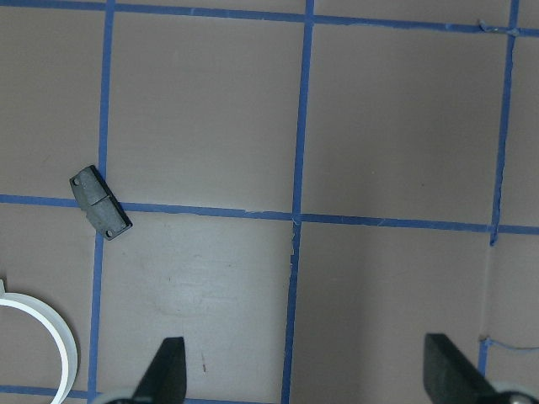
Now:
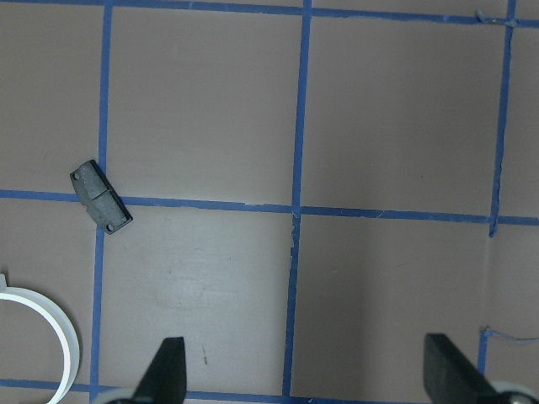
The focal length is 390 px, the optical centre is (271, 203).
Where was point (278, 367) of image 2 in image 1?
[277, 375]
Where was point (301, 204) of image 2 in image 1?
[302, 211]
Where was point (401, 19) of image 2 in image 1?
[403, 27]
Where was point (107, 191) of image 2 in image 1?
[106, 197]
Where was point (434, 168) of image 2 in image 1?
[436, 177]
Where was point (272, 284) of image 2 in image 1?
[272, 291]
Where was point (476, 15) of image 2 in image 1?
[478, 24]
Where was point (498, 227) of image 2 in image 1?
[498, 236]
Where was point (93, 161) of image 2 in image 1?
[92, 166]
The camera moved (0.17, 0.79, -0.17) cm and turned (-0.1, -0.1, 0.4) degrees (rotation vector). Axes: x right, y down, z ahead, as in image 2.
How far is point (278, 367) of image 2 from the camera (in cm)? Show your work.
Same point in image 1: (277, 375)
Lens distortion: small
Corrected for the turn = (277, 375) rotated by (0.1, 0.1, -0.4) degrees = (279, 374)
Parallax in y = 374 - 367 = 7 px, too small to triangulate
Depth by eye ≈ 48.8 cm
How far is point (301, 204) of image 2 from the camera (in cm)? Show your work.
Same point in image 1: (302, 211)
Lens distortion: small
Corrected for the turn = (302, 211) rotated by (0.1, 0.1, -0.4) degrees = (303, 210)
Parallax in y = 210 - 204 = 6 px, too small to triangulate
Depth by eye ≈ 48.0 cm
